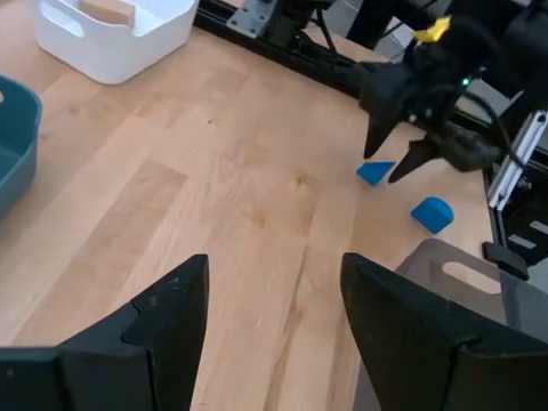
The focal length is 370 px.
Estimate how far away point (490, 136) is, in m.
0.56
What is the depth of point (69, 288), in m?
0.29
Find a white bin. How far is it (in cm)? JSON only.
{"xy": [110, 50], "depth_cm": 39.6}
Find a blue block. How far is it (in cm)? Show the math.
Position in the image: (432, 212)
Edge pixels: (422, 202), (445, 226)
Size in pixels = √((445 - 422)² + (226 - 202)²) = 33 px
Physical size ≈ 3.7 cm
Depth = focal length × physical size / size in pixels = 370 × 3.7 / 33 = 41.5 cm
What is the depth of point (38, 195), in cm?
32.8
